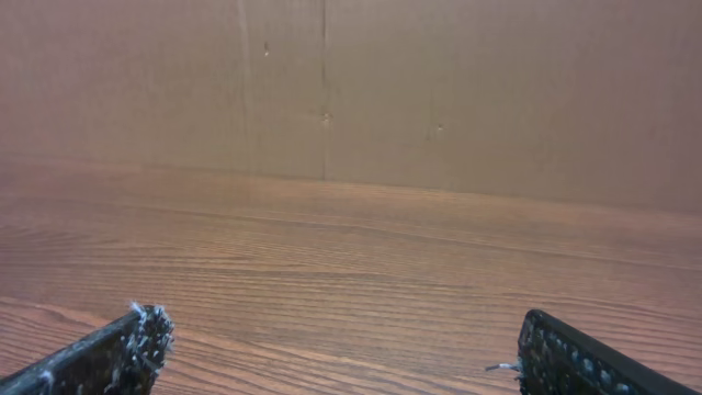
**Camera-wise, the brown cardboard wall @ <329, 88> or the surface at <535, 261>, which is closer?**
The surface at <535, 261>

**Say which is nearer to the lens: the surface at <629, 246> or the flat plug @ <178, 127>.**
No flat plug visible

